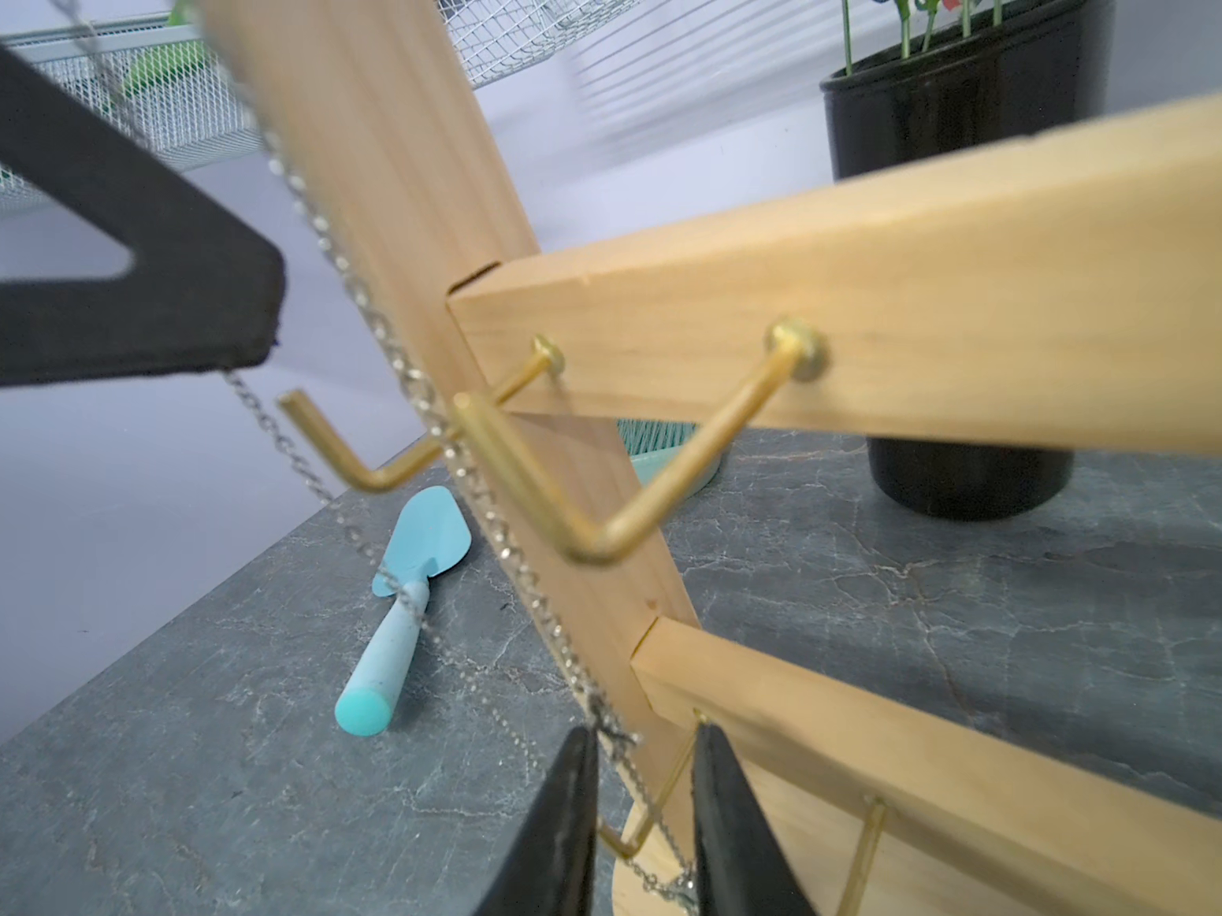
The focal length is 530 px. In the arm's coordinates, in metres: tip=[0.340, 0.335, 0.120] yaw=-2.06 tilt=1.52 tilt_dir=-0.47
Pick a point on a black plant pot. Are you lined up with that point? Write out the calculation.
Black plant pot: pixel (1015, 80)
Where the gripper would land if lowered vertically: below the picture
Gap right in the picture ≈ 0.144 m
Gap up in the picture ≈ 0.139 m
Picture right, in the arm's axes = (cos(yaw), sin(yaw)) = (cos(-2.06), sin(-2.06)) = (-0.470, -0.883)
Picture up, in the arm's axes = (-sin(yaw), cos(yaw)) = (0.883, -0.470)
Move = gap right × picture right + gap up × picture up = 0.144 × (-0.470, -0.883) + 0.139 × (0.883, -0.470) = (0.055, -0.192) m
New position = tip + move = (0.340, 0.335) + (0.055, -0.192) = (0.395, 0.143) m
Distance to move = √(0.055² + (-0.192)²) = 0.200 m
Lined up (within 0.02 m)? 0.200 ≥ 0.02, so no
